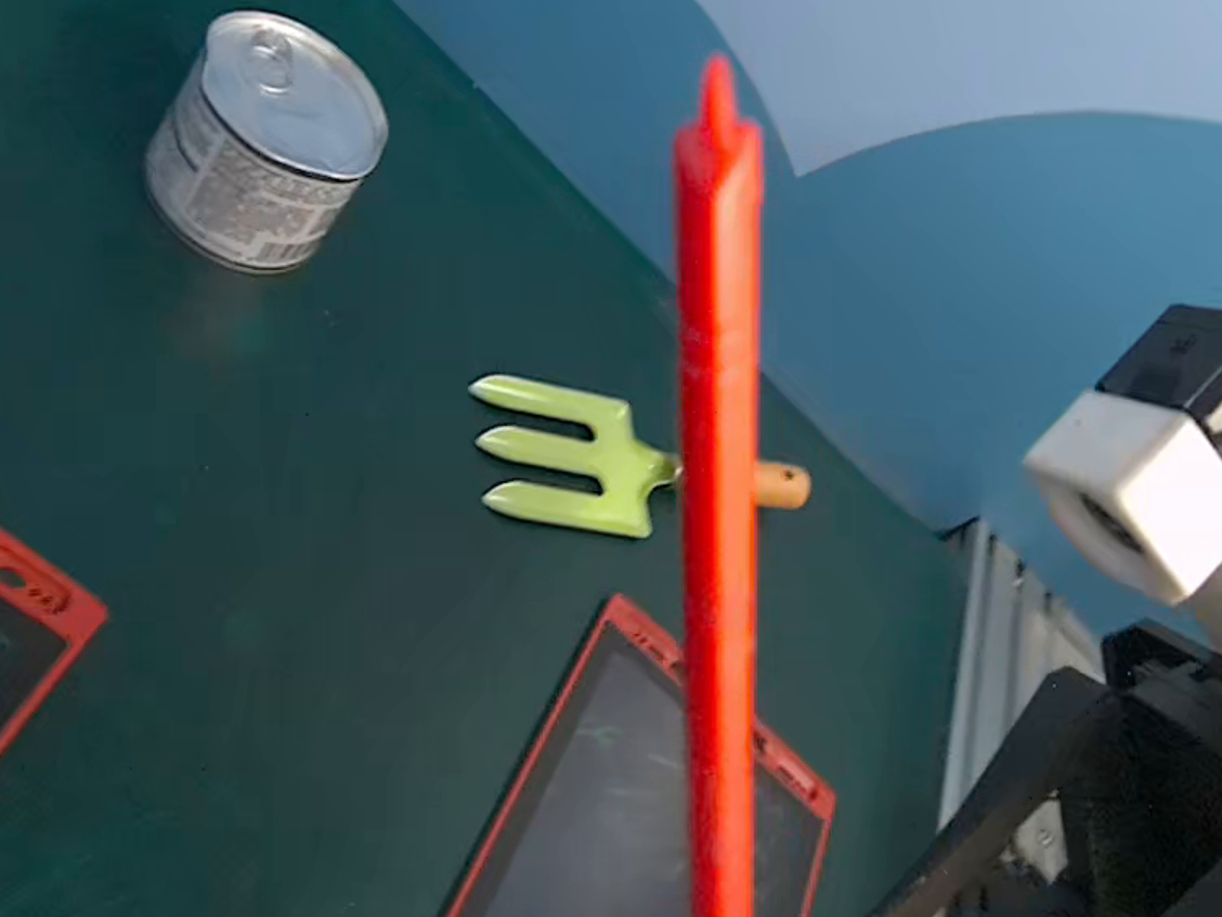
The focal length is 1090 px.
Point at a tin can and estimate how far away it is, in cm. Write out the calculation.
Pixel: (267, 143)
Edges: (208, 255), (323, 38)
Size in pixels = √((323 − 208)² + (255 − 38)²) = 246 px
Actual size ≈ 9.1 cm
Distance from the camera = focal length × actual size / size in pixels = 1090 × 9.1 / 246 = 40.3 cm
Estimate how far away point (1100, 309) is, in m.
0.64
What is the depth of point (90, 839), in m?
0.31
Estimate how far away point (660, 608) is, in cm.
49.9
